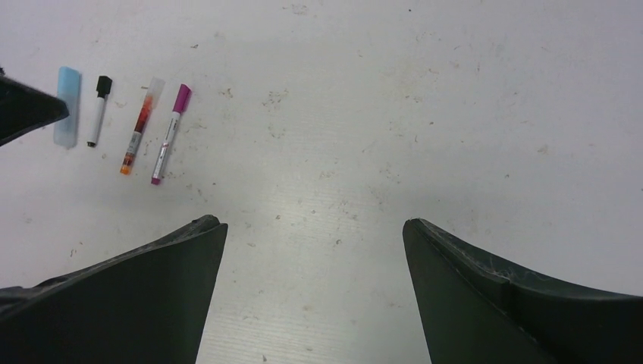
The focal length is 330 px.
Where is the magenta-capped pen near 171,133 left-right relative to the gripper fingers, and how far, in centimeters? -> 19.5 centimeters left, more or less.
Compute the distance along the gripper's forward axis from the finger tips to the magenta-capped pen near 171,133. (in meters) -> Something like 0.251 meters.
